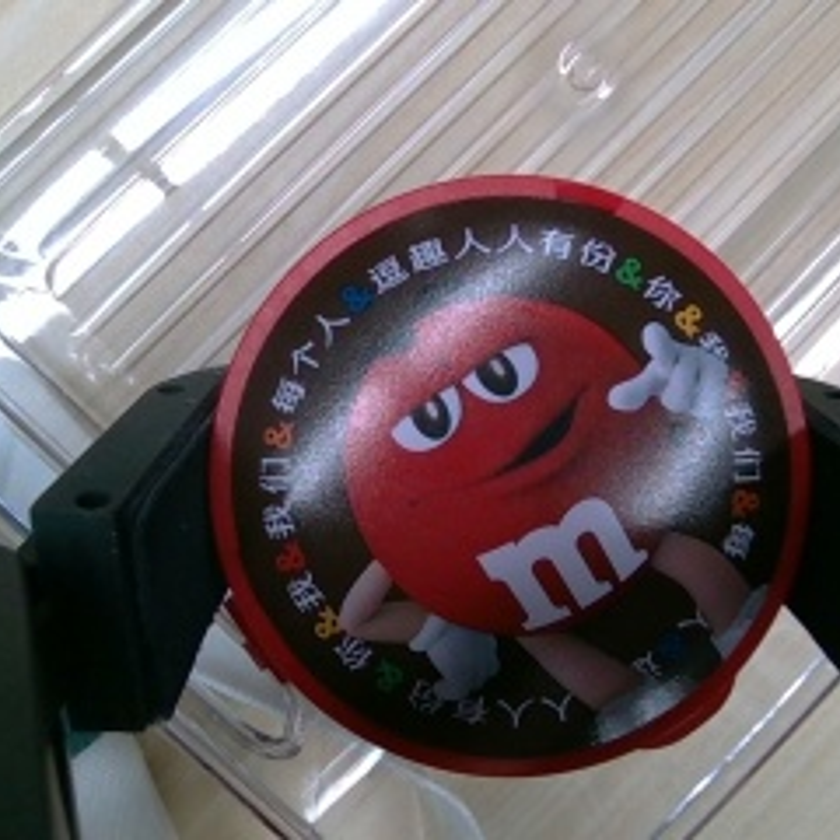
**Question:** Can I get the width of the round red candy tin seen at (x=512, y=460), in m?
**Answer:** About 0.065 metres.

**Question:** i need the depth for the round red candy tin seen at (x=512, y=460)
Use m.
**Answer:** Its depth is about 0.079 metres.

